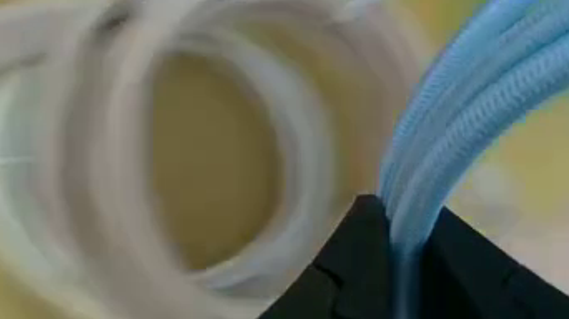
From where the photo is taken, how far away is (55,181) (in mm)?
180

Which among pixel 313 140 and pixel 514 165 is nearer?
pixel 313 140

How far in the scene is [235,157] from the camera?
0.230 metres

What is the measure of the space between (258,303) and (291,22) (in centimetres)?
10.8

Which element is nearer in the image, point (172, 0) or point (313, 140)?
point (172, 0)

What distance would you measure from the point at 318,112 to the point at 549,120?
16.9 centimetres

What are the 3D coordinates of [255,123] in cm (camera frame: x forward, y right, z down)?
(23.2, -1.2, -1.6)

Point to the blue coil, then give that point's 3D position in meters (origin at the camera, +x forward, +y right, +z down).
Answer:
(410, 231), at (0.088, 0.021, 0.012)

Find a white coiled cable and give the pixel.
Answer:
(175,102)

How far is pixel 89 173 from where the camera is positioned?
17.7 centimetres

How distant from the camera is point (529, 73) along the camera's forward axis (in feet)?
0.234

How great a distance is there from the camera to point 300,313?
0.064 meters

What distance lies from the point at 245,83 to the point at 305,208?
58 millimetres

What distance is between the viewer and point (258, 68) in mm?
217

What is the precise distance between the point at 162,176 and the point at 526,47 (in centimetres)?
17.0

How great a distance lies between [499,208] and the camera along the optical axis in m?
0.297

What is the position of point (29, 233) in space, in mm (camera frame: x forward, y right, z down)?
(186, -82, 24)

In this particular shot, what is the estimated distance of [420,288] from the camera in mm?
87

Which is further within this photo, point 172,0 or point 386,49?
point 386,49
